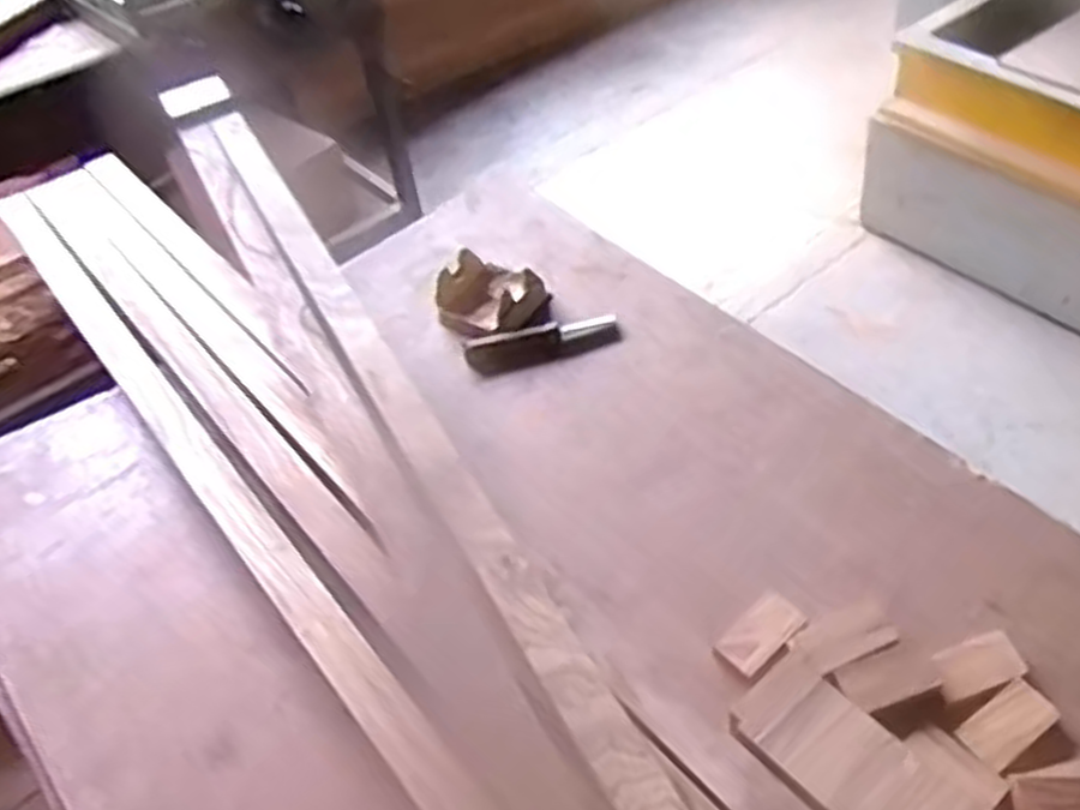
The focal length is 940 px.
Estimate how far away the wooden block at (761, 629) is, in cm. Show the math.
Opposite edges: (791, 601), (729, 664)
Physical size ≈ 8.0 cm
Apparent size = √((791 − 729)² + (664 − 601)²) = 88 px
Distance = focal length × physical size ÷ apparent size = 940 × 8.0 ÷ 88 = 85.5 cm
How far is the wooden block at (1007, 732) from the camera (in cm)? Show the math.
Opposite edges: (975, 755), (1041, 693)
Physical size ≈ 7.6 cm
Apparent size = √((1041 − 975)² + (755 − 693)²) = 91 px
Distance = focal length × physical size ÷ apparent size = 940 × 7.6 ÷ 91 = 78.5 cm
